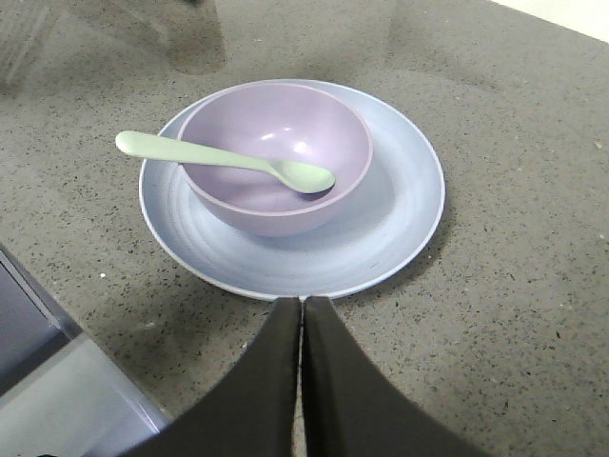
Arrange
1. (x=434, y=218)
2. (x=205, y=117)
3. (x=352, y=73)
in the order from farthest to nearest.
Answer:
(x=352, y=73) → (x=205, y=117) → (x=434, y=218)

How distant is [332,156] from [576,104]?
26.9 centimetres

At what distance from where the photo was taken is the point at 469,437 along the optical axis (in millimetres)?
267

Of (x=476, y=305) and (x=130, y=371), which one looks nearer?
(x=130, y=371)

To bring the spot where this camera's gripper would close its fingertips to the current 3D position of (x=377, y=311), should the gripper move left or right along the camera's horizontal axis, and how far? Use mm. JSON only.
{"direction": "right", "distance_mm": 50}

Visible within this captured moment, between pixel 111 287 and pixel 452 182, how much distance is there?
0.275 metres

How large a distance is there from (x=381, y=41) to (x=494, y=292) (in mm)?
328

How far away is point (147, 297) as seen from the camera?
0.317m

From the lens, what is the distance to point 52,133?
417 millimetres

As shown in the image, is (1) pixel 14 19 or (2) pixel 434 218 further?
(1) pixel 14 19

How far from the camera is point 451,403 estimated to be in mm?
278

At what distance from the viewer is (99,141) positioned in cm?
41.3

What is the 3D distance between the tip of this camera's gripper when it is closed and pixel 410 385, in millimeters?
191

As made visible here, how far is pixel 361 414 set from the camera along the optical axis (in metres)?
0.068

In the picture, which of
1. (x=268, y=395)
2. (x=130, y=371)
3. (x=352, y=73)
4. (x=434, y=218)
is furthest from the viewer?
(x=352, y=73)

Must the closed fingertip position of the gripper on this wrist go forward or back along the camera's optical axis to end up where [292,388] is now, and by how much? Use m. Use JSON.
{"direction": "back", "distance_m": 0.042}

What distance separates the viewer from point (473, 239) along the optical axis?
35.7 centimetres

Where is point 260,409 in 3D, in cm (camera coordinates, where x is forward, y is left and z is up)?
(7.0, 0.6, -2.9)

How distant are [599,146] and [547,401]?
259 millimetres

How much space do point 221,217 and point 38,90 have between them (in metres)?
0.271

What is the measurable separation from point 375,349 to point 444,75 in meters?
0.320

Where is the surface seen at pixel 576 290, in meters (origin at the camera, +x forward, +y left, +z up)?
(0.330, -0.190, -0.055)

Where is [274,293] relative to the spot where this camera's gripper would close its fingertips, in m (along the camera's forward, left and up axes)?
(0.171, 0.017, -0.020)

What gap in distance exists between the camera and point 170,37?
1.722 ft

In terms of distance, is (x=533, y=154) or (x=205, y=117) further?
(x=533, y=154)

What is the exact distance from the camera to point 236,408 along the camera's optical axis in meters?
0.070

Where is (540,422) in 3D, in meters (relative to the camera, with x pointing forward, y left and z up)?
(0.273, -0.137, -0.121)
